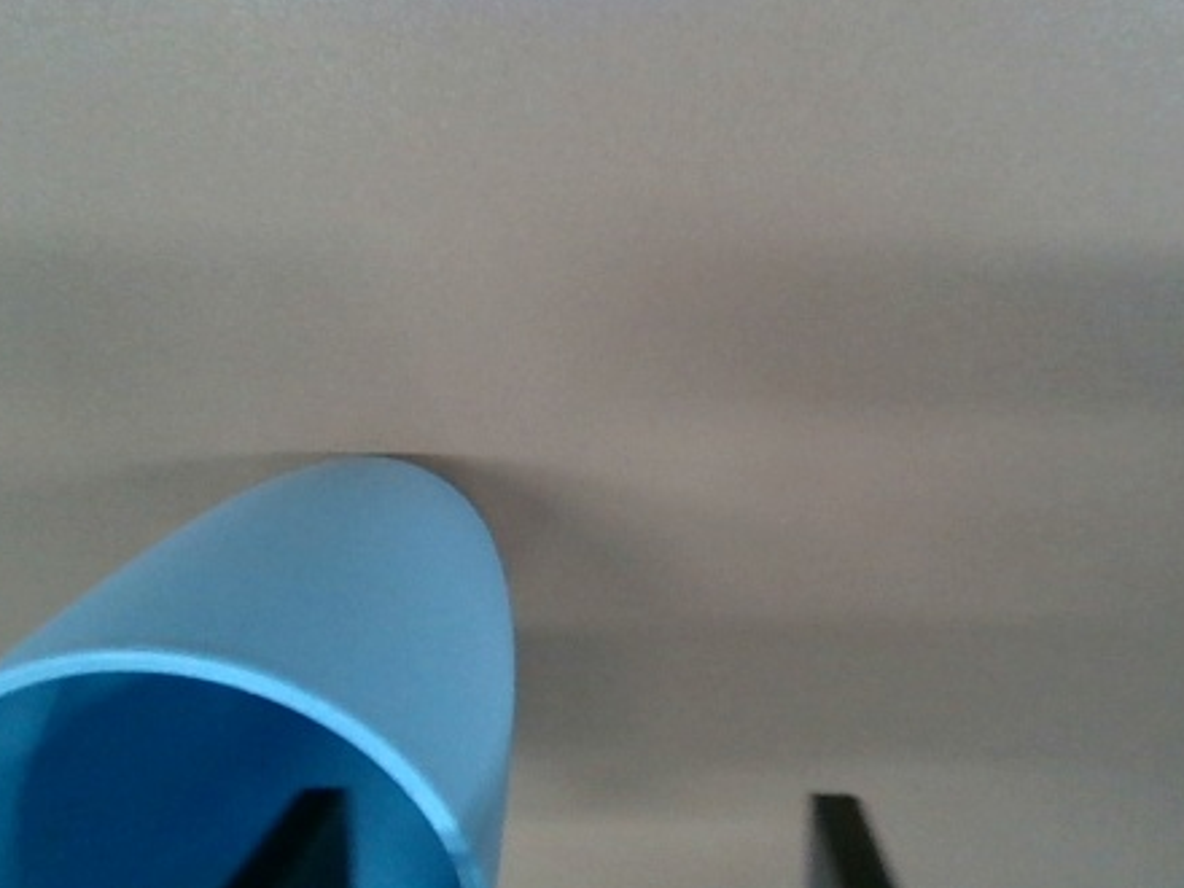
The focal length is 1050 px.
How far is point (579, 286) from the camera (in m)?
0.212
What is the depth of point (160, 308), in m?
0.213
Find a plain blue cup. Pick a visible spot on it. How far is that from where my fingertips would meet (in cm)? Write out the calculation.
Where the fingertips would meet: at (586, 838), depth ≈ 16.4 cm
Plain blue cup: at (316, 636), depth ≈ 13.8 cm
Ahead = object depth - fingertip depth = 13.8 - 16.4 = -2.6 cm
Right of the fingertips ≈ -3.4 cm
Down from the fingertips ≈ -3.6 cm
Straight-line distance = √(ahead² + right² + down²) = √((-2.6)² + (-3.4)² + (-3.6)²) = 5.6 cm
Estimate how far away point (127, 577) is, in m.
0.150
